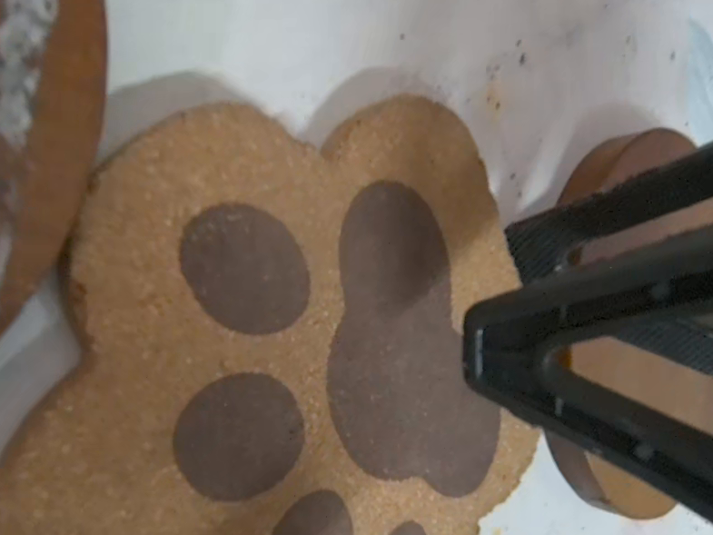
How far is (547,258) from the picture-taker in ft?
0.488

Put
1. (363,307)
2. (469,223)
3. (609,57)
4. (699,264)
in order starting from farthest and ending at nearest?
(609,57) → (469,223) → (363,307) → (699,264)

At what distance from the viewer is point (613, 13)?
19.5 centimetres

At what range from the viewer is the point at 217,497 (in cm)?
9.7

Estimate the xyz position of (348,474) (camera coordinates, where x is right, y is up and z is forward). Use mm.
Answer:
(-2, -38, 114)

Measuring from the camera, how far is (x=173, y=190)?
94mm

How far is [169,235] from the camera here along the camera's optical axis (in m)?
0.093

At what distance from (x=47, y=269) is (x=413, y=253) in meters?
0.071

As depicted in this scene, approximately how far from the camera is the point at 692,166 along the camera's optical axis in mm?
136

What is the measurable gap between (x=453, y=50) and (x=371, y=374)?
72 mm

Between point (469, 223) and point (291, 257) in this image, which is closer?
point (291, 257)

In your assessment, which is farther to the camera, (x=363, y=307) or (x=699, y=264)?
(x=363, y=307)

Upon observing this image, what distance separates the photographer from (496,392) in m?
0.109

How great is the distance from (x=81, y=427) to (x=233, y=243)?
0.036m

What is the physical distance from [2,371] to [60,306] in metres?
0.011

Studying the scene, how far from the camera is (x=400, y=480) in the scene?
0.123 metres

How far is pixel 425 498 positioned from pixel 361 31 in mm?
90

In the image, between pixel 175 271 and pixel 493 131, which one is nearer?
pixel 175 271

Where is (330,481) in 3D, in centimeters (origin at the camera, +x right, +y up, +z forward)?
(-0.5, -3.8, 11.1)

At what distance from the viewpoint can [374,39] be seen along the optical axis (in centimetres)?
13.0

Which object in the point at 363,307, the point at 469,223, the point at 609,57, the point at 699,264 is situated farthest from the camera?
the point at 609,57

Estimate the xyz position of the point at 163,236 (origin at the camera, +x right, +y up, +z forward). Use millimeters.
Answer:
(-30, 4, 92)

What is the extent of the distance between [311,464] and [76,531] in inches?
1.62
